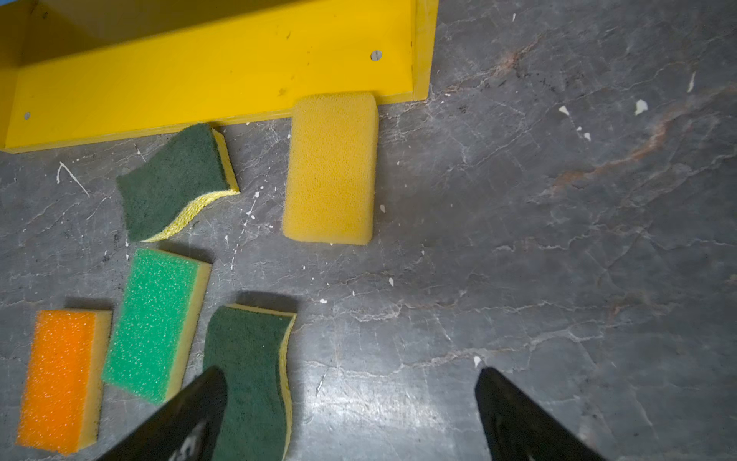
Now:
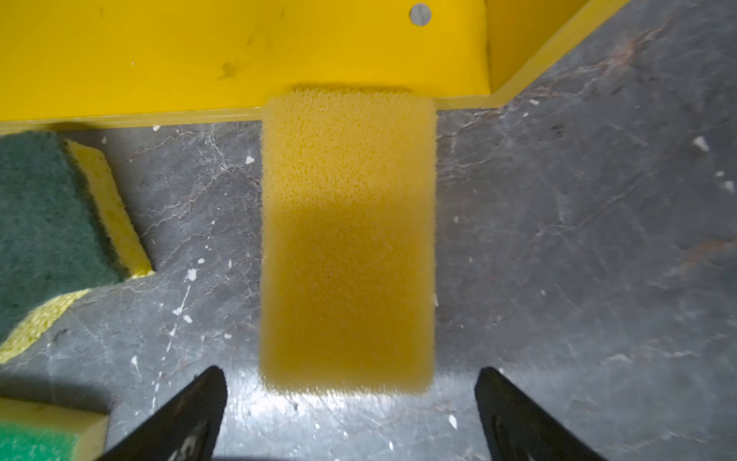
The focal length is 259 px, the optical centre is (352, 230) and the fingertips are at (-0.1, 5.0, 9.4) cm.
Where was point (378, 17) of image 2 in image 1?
[354, 59]
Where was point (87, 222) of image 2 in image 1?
[216, 160]
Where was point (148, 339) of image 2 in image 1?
[234, 227]
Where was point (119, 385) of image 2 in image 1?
[218, 249]
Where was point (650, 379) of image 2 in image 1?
[528, 263]
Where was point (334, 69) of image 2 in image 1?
[331, 87]
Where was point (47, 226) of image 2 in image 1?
[201, 162]
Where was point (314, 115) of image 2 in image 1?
[317, 107]
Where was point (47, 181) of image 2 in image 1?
[203, 144]
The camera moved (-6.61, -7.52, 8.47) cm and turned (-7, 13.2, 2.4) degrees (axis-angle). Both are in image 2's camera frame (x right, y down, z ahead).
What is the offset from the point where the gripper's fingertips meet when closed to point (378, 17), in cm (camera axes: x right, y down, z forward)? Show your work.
Same point in image 1: (354, 59)
Lens distortion: small
Corrected for the turn = (354, 59) rotated by (7, -13.2, -2.4) degrees = (282, 4)
Disparity in x = 282 - 378 = -96 px
Pixels from centre = 282 - 352 = -70 px
Depth = (focal length * move right - pixels from centre * move ahead) / disparity = (259 * (-6.61) - (-70) * 8.47) / (-96) = (-1711.99 - (-592.9)) / (-96) = -1119.09 / (-96) = 11.7 cm
Right of the camera ≈ 1.2 cm
Down from the camera ≈ -9.1 cm
From the fingertips = (right, down, depth) - fingertips = (1.2, -9.1, 11.7) - (-0.1, 5.0, 9.4) = (1.3, -14.1, 2.3) cm
Would closing now pinch that exact spot? no
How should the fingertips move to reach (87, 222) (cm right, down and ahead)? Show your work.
Same point in image 1: (216, 160)
Lens distortion: small, but non-square pixels can throw off triangulation
Depth ≈ 10.5 cm
Right of the camera = (x - centre x) * depth / focal length = (87 - 352) * 10.5 / 259 = -10.7 cm
Down from the camera = (y - centre y) * depth / focal length = (222 - 230) * 10.5 / 259 = -0.3 cm
From the fingertips = (right, down, depth) - fingertips = (-10.7, -0.3, 10.5) - (-0.1, 5.0, 9.4) = (-10.6, -5.3, 1.1) cm
Would closing now pinch that exact spot? no
